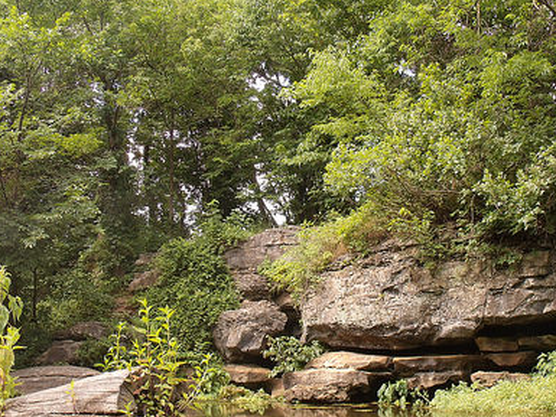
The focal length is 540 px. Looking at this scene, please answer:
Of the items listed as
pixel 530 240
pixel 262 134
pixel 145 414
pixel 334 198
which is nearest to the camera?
pixel 145 414

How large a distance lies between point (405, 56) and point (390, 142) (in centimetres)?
545

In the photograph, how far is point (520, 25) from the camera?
13957mm

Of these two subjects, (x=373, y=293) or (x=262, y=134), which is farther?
(x=262, y=134)

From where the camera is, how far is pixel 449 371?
11504mm

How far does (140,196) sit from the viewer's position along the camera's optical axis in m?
22.6

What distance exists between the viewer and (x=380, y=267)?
42.1 feet

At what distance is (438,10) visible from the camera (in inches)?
600

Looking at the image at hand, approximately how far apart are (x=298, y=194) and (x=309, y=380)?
9.78 metres

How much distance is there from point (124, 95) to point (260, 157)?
5.15 meters

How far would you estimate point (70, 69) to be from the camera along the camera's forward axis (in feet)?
57.6

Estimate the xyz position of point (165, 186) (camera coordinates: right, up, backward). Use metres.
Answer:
(-4.70, 0.86, -23.91)

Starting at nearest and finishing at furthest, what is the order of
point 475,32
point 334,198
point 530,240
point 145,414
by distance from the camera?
1. point 145,414
2. point 530,240
3. point 475,32
4. point 334,198

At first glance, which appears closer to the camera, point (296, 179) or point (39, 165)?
point (39, 165)

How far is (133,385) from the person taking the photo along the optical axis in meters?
5.32

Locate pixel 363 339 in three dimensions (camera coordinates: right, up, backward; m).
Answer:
(2.08, -3.20, -12.79)

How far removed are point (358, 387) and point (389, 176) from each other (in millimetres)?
4806

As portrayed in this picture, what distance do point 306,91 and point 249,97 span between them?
6.54m

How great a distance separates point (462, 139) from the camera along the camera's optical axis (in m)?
11.3

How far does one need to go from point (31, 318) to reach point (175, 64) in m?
11.2

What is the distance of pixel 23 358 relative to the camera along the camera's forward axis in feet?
46.0

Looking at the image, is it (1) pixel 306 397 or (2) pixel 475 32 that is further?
(2) pixel 475 32

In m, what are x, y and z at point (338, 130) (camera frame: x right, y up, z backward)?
(1.71, 2.13, -15.10)
